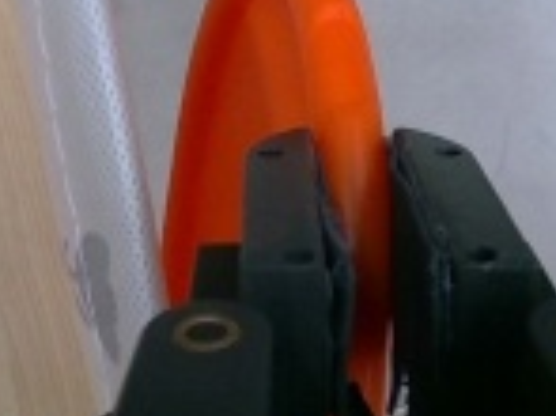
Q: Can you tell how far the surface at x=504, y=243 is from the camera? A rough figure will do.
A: 83 mm
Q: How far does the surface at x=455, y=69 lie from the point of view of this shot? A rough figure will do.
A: 318 mm
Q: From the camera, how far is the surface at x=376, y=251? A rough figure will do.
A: 101 mm
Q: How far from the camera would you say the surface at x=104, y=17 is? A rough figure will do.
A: 102 mm
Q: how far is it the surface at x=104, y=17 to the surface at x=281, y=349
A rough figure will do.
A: 48 mm
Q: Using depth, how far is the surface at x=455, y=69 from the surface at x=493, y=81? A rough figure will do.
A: 17 mm
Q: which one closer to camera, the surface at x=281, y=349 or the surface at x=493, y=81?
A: the surface at x=281, y=349
